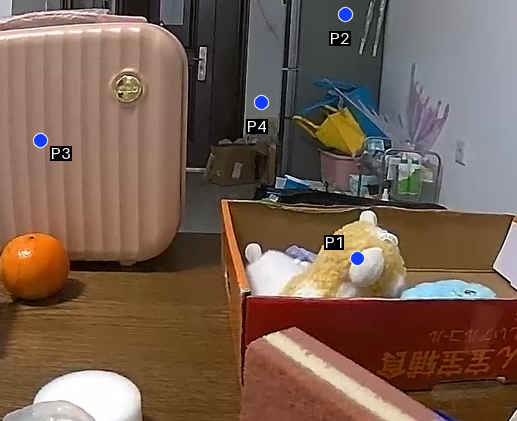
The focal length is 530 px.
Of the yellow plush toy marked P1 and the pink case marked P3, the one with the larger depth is the pink case.
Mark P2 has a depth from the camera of 292cm.
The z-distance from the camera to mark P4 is 478cm.
